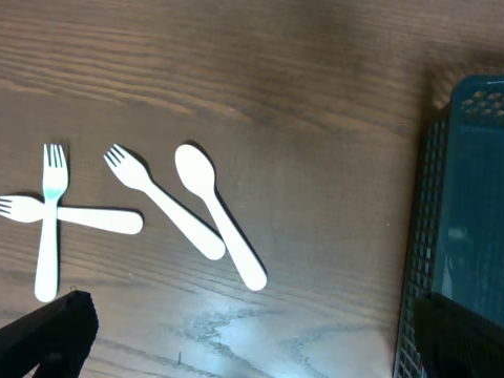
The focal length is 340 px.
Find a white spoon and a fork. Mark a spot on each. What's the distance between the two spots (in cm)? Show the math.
White spoon: pixel (194, 167), depth ≈ 34.5 cm
Fork: pixel (56, 177), depth ≈ 35.3 cm
Gap across the image ≈ 14.6 cm
Depth gap = 35.3 - 34.5 = 0.8 cm
Distance = sqrt(gap across the image^2 + depth gap^2) = sqrt(14.6^2 + 0.8^2) = 14.6 cm
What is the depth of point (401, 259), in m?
0.334
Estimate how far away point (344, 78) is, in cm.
34.7
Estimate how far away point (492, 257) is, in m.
0.326
